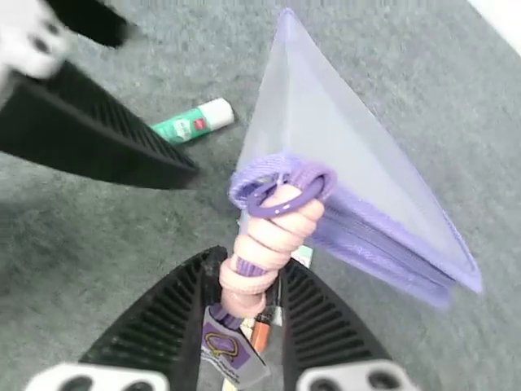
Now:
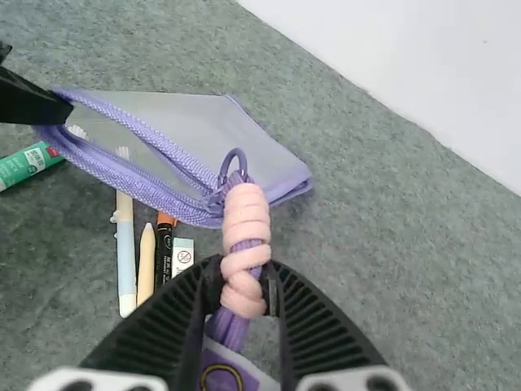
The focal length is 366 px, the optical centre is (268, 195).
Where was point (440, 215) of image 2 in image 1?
out of view
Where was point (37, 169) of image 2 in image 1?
[184, 139]
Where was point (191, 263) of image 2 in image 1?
hidden
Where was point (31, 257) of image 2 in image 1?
[163, 226]
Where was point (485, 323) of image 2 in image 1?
out of view
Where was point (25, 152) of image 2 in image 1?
[174, 123]
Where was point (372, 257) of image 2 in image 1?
[504, 312]
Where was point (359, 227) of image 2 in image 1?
[499, 272]
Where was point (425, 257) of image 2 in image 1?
out of view
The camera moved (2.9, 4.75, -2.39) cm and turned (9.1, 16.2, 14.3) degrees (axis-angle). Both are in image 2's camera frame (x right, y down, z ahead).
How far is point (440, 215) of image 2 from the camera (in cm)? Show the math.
Match in image 1: out of view, so can't triangulate
Depth ≈ 43.4 cm
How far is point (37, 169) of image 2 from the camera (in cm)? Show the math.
Match in image 1: (184, 139)
Lens distortion: small
Corrected for the turn = (184, 139) rotated by (-9.1, -16.2, -14.3) degrees = (61, 233)
Shift in y = 233 - 169 = 64 px
Pixels from centre = 233 - 195 = 38 px
Depth = (focal length · move down - pixels from centre · move ahead) / shift = (366 · 4.75 - 38 · (-2.39)) / 64 = (1738.5 - (-90.82)) / 64 = 1829.32 / 64 = 28.6 cm
